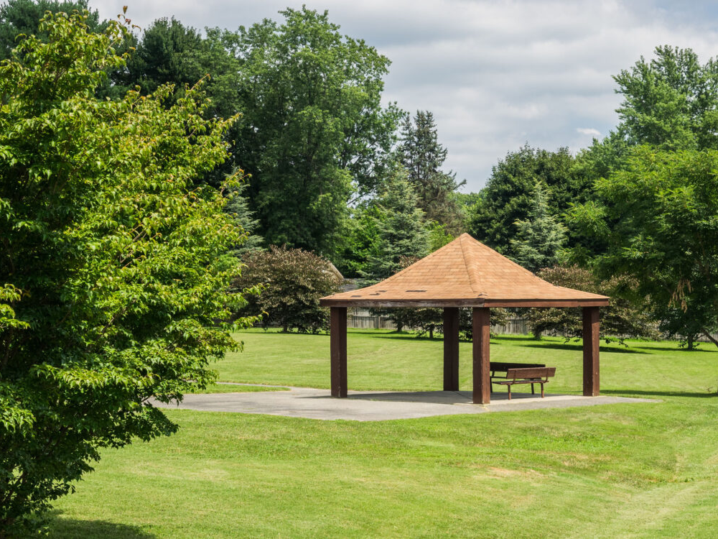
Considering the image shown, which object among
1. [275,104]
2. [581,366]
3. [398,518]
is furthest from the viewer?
[275,104]

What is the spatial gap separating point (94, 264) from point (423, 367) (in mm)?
28764

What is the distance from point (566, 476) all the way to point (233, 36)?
6449 cm

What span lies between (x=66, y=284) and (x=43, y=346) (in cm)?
68

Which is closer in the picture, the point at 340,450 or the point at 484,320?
the point at 340,450

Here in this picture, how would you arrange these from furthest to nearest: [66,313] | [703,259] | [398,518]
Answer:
1. [703,259]
2. [398,518]
3. [66,313]

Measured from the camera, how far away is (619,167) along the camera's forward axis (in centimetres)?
6998

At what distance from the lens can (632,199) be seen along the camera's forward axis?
29707mm

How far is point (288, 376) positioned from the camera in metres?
30.6

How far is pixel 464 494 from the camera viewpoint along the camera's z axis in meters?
12.8

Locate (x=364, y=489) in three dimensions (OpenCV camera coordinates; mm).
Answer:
(79, 3249, 12672)

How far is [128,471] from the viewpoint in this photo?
44.2ft

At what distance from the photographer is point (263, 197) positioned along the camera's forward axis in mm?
66859

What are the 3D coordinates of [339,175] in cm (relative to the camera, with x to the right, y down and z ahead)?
(-155, -735, 6737)

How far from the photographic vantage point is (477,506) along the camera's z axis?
40.2ft

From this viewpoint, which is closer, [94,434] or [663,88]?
[94,434]

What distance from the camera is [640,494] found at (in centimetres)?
1415

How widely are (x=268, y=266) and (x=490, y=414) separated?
3293 centimetres

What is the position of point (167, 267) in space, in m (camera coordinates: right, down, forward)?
(-1.84, -0.02, 8.24)

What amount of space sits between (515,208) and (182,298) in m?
66.0

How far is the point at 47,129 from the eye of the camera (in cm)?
717

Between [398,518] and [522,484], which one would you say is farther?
[522,484]

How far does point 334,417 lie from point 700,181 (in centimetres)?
1610
